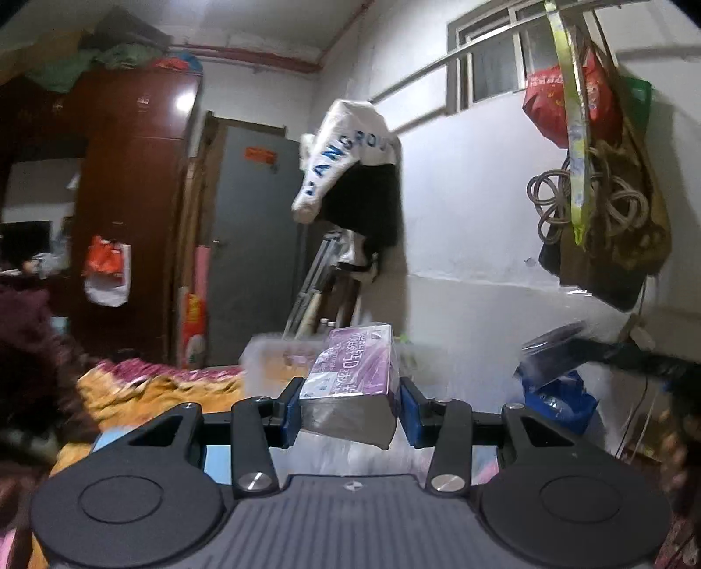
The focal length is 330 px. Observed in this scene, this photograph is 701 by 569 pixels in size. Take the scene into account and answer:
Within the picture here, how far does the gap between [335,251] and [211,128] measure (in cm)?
183.1

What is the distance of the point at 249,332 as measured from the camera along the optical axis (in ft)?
8.68

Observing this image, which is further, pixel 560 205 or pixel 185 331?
pixel 185 331

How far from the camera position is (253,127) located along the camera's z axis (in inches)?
98.76

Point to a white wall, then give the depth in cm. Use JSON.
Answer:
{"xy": [473, 263], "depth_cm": 104.5}

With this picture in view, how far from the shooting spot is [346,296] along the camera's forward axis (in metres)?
1.75

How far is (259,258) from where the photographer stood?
8.612 feet

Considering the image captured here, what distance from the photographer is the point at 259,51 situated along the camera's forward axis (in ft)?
7.50

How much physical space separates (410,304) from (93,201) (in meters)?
2.20

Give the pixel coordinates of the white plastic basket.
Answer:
[268, 349]

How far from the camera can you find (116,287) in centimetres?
179.9

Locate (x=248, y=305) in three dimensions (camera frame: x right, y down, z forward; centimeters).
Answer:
(-84.7, -4.2, 263.1)

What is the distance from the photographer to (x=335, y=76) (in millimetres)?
2221

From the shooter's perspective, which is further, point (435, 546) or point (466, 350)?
point (466, 350)

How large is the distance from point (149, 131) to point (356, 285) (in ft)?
6.11

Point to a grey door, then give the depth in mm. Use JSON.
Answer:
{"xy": [249, 244], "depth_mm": 2559}

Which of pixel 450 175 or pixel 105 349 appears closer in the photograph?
pixel 450 175

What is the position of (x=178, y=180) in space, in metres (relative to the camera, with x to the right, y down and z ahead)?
(-1.242, -0.936, 1.994)

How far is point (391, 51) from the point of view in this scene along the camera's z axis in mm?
1495

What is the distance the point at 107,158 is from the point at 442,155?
2.19 metres
